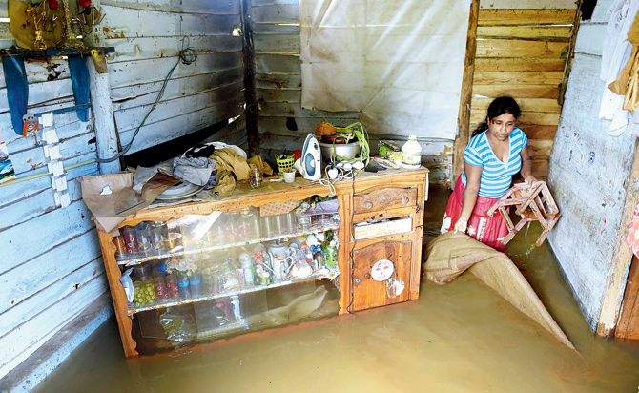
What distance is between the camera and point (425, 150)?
5.42 m

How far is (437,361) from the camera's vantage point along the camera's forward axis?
292 centimetres

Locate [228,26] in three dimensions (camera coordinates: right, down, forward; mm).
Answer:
(-983, -1837, 4695)

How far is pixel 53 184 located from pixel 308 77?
319 centimetres

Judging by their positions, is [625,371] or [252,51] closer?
[625,371]

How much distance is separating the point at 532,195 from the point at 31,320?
147 inches

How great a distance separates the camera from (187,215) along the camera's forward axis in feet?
9.03

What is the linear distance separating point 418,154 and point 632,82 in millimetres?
1305

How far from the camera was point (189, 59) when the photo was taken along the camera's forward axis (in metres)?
3.91

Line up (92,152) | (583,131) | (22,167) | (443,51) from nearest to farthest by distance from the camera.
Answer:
1. (22,167)
2. (92,152)
3. (583,131)
4. (443,51)

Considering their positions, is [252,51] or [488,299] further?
[252,51]

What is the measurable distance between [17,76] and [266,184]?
5.02 feet

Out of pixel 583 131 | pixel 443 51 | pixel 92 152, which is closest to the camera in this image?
pixel 92 152

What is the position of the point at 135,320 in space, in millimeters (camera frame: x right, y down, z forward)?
(-1385, 932, 3283)

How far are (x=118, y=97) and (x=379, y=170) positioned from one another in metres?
1.94

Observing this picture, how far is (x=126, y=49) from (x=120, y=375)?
2.26m

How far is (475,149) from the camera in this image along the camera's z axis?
135 inches

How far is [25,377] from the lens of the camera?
2.65 m

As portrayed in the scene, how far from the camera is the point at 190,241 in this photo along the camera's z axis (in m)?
2.90

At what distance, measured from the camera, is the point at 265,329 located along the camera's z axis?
3.24 m

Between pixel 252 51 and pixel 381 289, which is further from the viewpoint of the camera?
pixel 252 51

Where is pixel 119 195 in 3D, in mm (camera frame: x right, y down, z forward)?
(-1270, -9, 2766)

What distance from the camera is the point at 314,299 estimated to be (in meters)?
3.49
